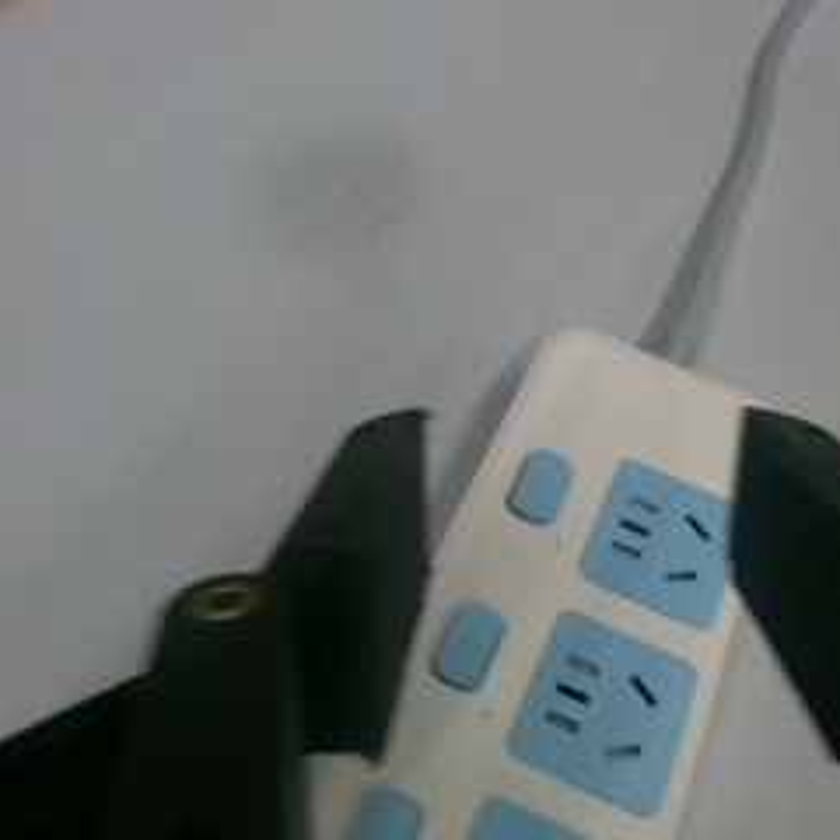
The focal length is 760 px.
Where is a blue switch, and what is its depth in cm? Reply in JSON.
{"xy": [537, 495], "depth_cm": 18.8}
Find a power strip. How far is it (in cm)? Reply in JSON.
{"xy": [579, 614], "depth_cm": 17.6}
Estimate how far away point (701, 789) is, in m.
0.187
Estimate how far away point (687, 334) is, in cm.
24.8
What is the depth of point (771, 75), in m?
0.308
